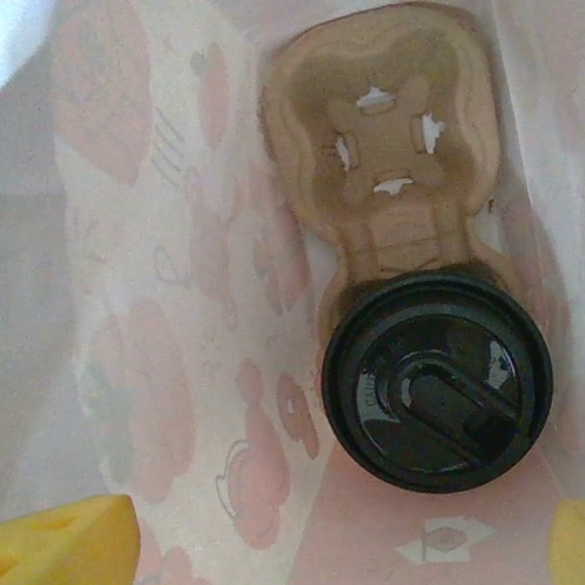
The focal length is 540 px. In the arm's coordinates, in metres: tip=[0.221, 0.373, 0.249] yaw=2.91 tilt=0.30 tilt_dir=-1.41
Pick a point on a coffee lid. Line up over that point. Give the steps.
Coffee lid: at (437, 381)
Going straight down, the gripper lands at: (378, 366)
Gap right in the image ≈ 0.022 m
Gap up in the image ≈ -0.004 m
Image right, in the arm's axes = (cos(yaw), sin(yaw)) = (cos(2.91), sin(2.91)) = (-0.973, 0.230)
Image up, in the arm's axes = (-sin(yaw), cos(yaw)) = (-0.230, -0.973)
Move = gap right × image right + gap up × image up = 0.022 × (-0.973, 0.230) + (-0.004) × (-0.230, -0.973) = (-0.020, 0.009) m
New position = tip + move = (0.221, 0.373) + (-0.020, 0.009) = (0.201, 0.382) m
Distance to move = √((-0.020)² + 0.009²) = 0.022 m
Lined up already (within 0.02 m)? 0.022 ≥ 0.02, so no
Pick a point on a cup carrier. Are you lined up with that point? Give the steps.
Cup carrier: at (381, 138)
Going straight down, the gripper lands at: (378, 366)
Gap right in the image ≈ -0.006 m
Gap up in the image ≈ 0.099 m
Image right, in the arm's axes = (cos(yaw), sin(yaw)) = (cos(2.91), sin(2.91)) = (-0.973, 0.230)
Image up, in the arm's axes = (-sin(yaw), cos(yaw)) = (-0.230, -0.973)
Move = gap right × image right + gap up × image up = -0.006 × (-0.973, 0.230) + 0.099 × (-0.230, -0.973) = (-0.017, -0.098) m
New position = tip + move = (0.221, 0.373) + (-0.017, -0.098) = (0.204, 0.275) m
Distance to move = √((-0.017)² + (-0.098)²) = 0.099 m
Lined up (within 0.02 m)? 0.099 ≥ 0.02, so no
